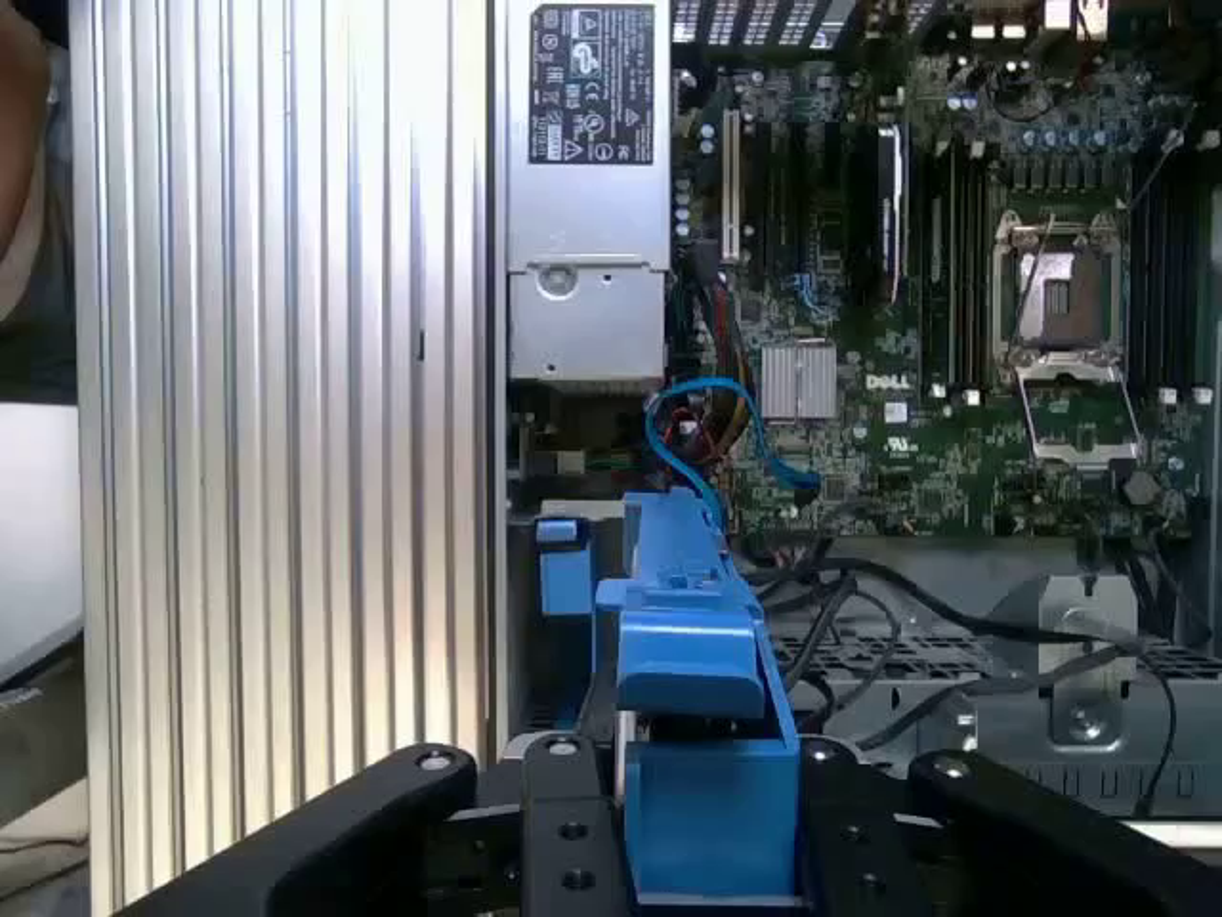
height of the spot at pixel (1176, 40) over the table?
around 2 cm
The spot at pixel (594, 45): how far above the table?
around 16 cm
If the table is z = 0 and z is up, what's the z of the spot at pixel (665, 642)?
around 36 cm
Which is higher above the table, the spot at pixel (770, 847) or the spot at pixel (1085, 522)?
the spot at pixel (770, 847)
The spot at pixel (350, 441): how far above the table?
around 0 cm
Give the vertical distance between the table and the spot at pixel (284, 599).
around 0 cm
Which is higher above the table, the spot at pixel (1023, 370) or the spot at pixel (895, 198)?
the spot at pixel (895, 198)
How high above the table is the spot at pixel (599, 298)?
around 16 cm
